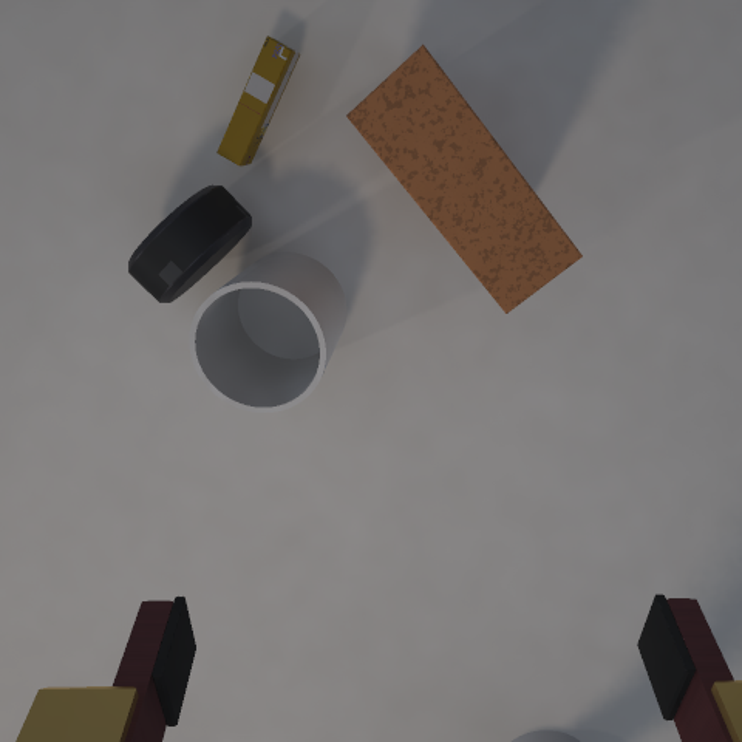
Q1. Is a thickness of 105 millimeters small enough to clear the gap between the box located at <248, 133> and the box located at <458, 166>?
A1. Nope

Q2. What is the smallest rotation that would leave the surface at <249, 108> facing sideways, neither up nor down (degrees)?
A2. 90

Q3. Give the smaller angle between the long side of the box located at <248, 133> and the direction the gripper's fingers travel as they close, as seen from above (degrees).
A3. 62

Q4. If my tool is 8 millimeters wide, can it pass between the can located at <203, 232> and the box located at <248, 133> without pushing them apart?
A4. Yep

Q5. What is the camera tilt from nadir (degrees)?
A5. 22

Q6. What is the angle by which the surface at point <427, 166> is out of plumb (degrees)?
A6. 90

